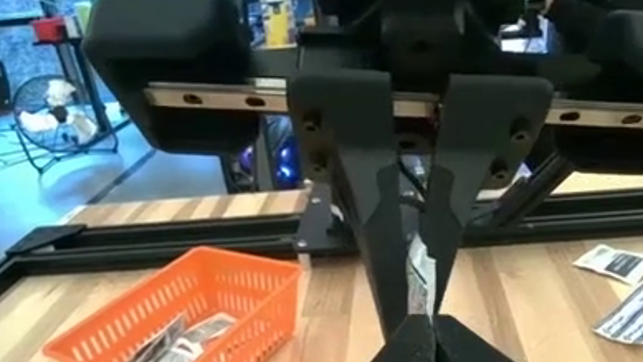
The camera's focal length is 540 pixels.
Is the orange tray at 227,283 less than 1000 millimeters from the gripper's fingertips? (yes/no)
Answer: yes
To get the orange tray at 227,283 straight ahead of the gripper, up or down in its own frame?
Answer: down
